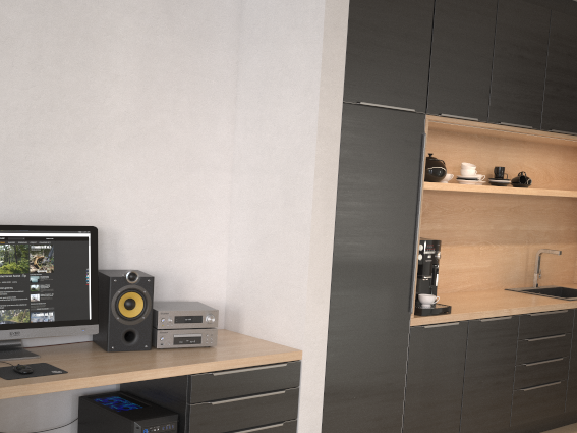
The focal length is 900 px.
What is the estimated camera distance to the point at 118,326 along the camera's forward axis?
3888 millimetres

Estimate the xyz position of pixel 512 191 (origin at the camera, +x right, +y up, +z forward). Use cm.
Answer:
(143, 16, 573)

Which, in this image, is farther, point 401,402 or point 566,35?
point 566,35

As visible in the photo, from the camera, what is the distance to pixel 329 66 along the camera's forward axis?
4.11 meters

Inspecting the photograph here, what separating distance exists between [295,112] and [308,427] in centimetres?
147

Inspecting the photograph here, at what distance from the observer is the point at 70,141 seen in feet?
13.0

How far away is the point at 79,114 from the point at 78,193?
338 millimetres

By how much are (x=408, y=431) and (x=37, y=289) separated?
6.91ft

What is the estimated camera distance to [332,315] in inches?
168

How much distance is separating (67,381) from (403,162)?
2009mm

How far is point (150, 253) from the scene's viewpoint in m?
4.27

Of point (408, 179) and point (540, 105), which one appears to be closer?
point (408, 179)

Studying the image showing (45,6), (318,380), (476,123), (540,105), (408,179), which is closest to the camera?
(45,6)

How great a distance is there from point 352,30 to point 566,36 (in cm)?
181

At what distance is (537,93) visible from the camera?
17.2 feet

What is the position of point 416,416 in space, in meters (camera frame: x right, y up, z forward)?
(0.68, -1.06, 4.74)

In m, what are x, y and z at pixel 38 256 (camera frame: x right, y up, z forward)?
(-1.02, -0.16, 3.74)

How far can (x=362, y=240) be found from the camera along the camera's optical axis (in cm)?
435

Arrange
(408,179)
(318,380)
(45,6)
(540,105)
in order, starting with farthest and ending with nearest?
(540,105) > (408,179) > (318,380) > (45,6)

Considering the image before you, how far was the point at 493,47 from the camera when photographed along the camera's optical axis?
4.91 meters

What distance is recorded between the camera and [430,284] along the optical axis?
496 cm

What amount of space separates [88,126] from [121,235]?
1.68ft

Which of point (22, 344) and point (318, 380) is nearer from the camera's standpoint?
point (22, 344)
